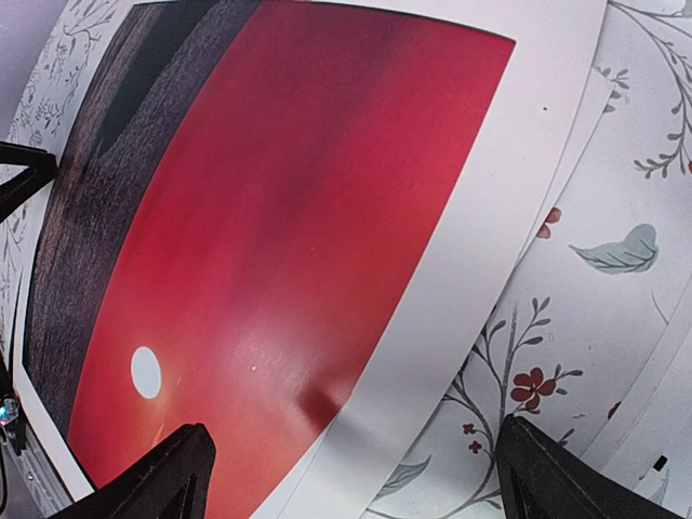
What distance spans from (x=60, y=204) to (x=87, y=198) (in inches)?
1.79

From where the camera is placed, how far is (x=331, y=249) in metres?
0.117

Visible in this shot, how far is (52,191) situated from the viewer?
20.6cm

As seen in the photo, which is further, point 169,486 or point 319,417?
point 319,417

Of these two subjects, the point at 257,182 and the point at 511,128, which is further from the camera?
the point at 257,182

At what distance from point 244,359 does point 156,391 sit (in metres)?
0.060

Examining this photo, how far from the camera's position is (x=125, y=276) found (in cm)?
15.9

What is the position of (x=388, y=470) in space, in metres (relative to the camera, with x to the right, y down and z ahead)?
(0.013, 0.069, 0.106)

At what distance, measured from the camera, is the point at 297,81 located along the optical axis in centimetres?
12.7

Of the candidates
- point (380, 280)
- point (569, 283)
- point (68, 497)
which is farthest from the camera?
point (68, 497)

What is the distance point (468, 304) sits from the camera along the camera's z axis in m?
0.101

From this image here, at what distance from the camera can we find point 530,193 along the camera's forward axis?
0.095m

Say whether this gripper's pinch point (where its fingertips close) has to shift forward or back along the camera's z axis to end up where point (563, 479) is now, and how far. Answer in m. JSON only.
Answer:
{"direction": "back", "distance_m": 0.035}

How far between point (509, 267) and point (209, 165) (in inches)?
4.64

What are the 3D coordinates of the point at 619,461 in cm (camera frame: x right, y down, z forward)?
(8.3, 6.2, 7.9)

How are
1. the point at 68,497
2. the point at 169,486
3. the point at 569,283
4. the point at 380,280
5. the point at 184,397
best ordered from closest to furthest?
the point at 169,486 < the point at 569,283 < the point at 380,280 < the point at 184,397 < the point at 68,497

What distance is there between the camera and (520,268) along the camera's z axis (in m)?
0.096

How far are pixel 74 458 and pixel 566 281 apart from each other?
308mm

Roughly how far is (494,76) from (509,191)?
0.038 m

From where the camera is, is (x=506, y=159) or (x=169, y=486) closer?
(x=169, y=486)

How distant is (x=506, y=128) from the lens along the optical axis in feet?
0.323

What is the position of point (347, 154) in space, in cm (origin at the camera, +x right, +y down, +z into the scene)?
(0.0, -3.4, 11.7)

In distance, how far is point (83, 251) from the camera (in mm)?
179

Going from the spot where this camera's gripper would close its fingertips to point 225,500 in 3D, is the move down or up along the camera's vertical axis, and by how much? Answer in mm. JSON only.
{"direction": "down", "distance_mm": 53}

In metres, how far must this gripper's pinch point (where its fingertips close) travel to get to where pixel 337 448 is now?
0.023

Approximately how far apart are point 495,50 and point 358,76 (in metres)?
0.048

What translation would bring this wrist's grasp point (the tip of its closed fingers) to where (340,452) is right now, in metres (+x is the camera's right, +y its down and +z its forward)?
(-0.004, 0.013, 0.019)
